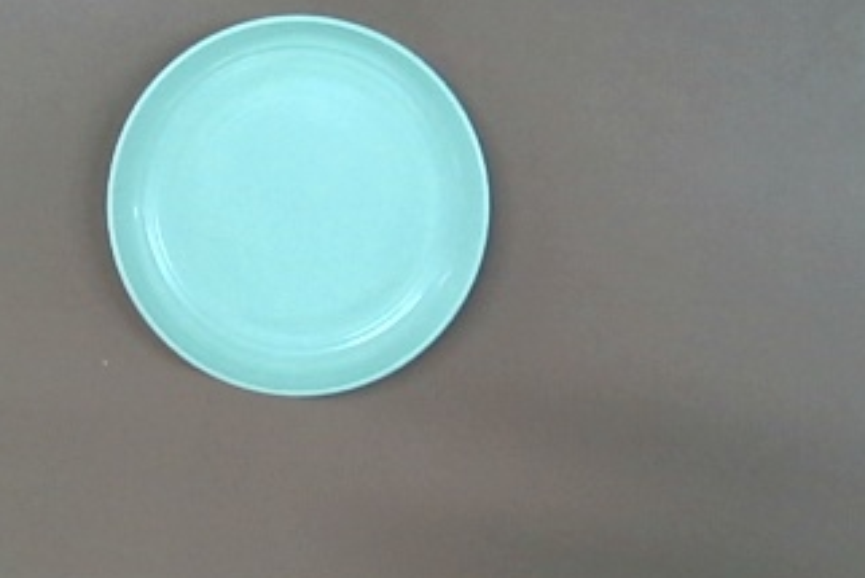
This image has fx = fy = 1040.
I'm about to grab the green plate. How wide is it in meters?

0.200m

